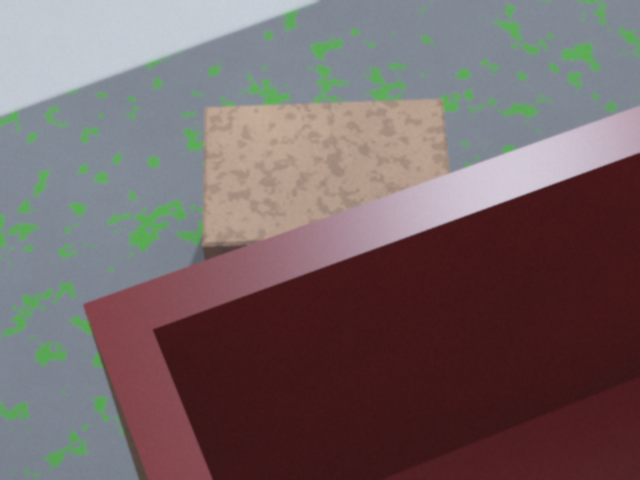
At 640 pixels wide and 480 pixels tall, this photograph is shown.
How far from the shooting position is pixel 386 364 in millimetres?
314

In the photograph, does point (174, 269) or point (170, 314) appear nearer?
point (170, 314)

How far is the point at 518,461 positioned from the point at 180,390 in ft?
0.400

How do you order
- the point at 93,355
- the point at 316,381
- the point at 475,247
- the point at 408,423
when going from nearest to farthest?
the point at 475,247
the point at 316,381
the point at 408,423
the point at 93,355

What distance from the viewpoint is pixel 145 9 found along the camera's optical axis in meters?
1.695

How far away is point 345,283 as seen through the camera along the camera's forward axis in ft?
0.906

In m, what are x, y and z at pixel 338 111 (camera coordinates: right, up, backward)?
(0.005, 0.035, -0.383)

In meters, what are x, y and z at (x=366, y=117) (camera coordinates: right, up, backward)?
(0.013, 0.034, -0.382)

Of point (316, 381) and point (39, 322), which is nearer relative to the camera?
point (316, 381)

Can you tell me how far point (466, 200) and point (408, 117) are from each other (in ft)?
0.359

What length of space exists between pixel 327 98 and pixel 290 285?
182 millimetres

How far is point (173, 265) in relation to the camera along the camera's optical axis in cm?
41.0

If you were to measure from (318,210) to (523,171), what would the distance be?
3.78 inches

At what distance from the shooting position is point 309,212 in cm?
36.5

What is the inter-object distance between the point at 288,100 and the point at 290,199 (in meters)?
0.082

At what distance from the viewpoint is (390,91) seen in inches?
17.45

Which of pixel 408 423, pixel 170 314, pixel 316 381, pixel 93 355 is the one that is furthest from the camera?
pixel 93 355

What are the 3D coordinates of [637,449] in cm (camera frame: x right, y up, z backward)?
(8.5, -5.6, -37.2)

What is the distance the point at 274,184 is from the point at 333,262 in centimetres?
10.5

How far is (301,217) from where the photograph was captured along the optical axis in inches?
14.35

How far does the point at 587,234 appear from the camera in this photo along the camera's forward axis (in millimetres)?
301

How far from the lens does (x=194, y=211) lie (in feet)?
1.377
